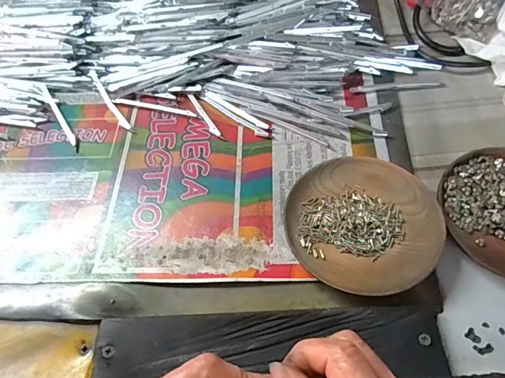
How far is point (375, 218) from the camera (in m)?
0.30
